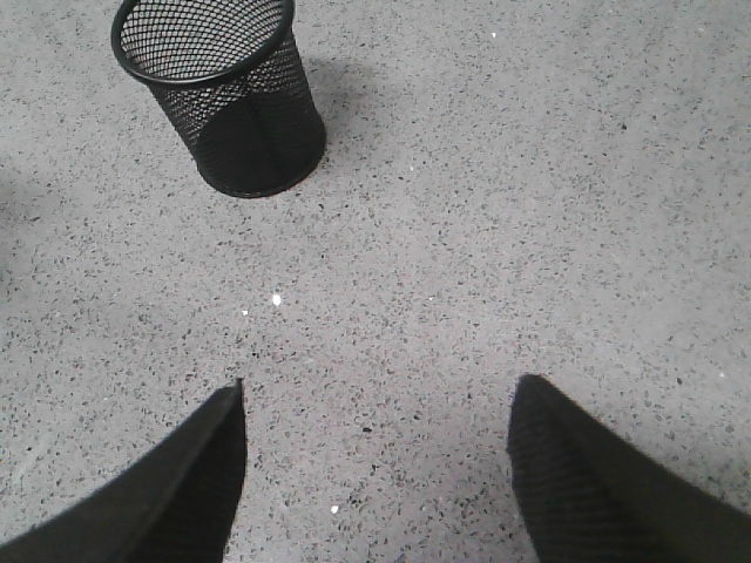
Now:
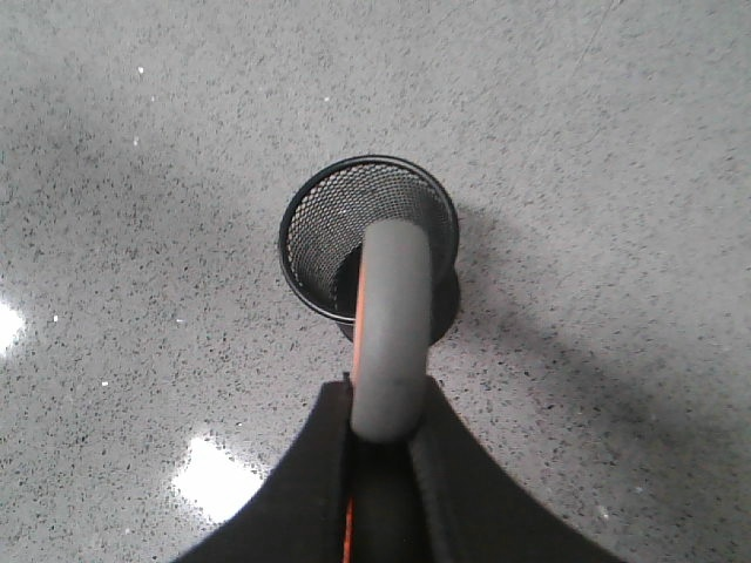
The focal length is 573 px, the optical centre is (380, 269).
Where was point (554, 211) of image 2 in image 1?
[399, 47]
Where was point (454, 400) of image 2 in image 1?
[336, 216]
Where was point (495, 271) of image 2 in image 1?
[355, 104]
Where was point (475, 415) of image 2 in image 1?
[359, 224]
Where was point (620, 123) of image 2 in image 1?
out of view
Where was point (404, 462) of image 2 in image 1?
on the gripper
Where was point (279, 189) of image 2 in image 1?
[129, 83]
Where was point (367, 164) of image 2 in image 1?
out of view
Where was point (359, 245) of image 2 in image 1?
[217, 106]
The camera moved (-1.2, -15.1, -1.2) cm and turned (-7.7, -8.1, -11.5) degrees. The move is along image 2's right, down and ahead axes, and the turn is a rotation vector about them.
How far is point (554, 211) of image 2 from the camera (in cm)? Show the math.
Match in image 1: (399, 47)
Lens distortion: small
Without the rotation = (399, 47) rotated by (7.7, 8.1, 11.5) degrees = (541, -35)
Disparity in y = -35 - 211 = -246 px
Pixels from centre = -35 - 269 = -304 px
Depth = (focal length * move down - pixels from centre * move ahead) / disparity = (573 * (-15.1) - (-304) * (-1.2)) / (-246) = (-8652.3 - 364.8) / (-246) = -9017.1 / (-246) = 36.7 cm
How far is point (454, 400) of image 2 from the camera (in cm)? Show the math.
Match in image 1: (336, 216)
Lens distortion: small
Without the rotation = (336, 216) rotated by (7.7, 8.1, 11.5) degrees = (436, 137)
Disparity in y = 137 - 400 = -263 px
Pixels from centre = 137 - 269 = -132 px
Depth = (focal length * move down - pixels from centre * move ahead) / disparity = (573 * (-15.1) - (-132) * (-1.2)) / (-263) = (-8652.3 - 158.4) / (-263) = -8810.7 / (-263) = 33.5 cm
